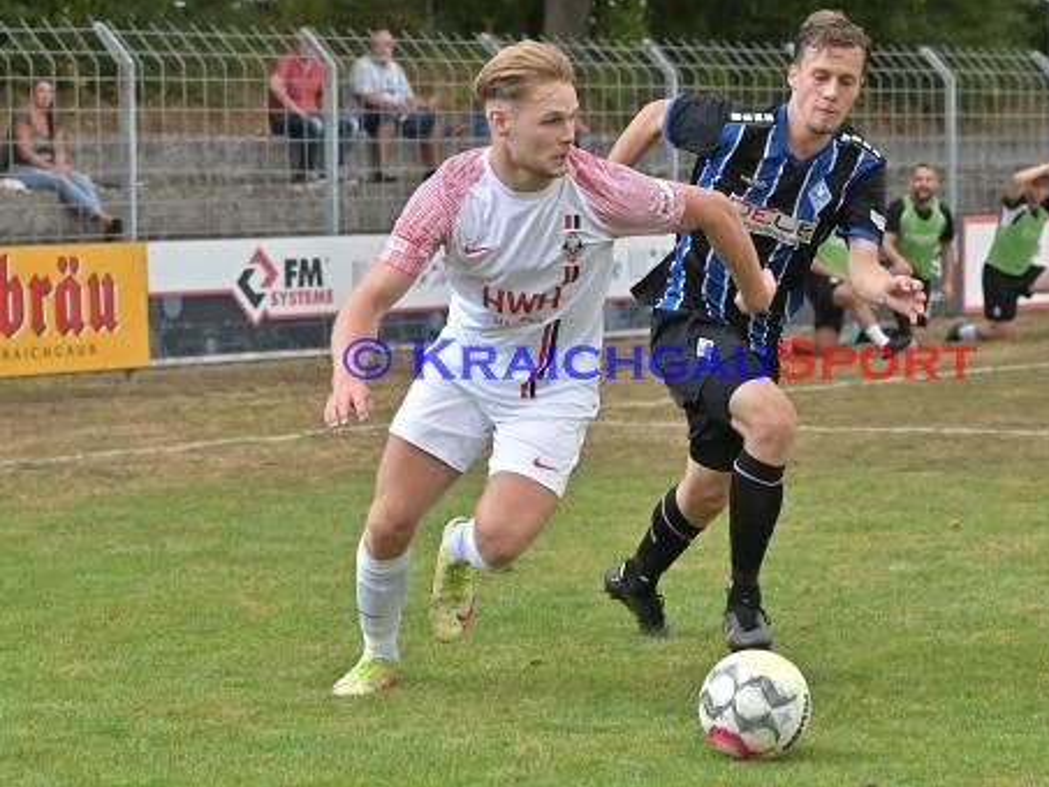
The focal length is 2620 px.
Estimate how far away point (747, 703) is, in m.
6.57
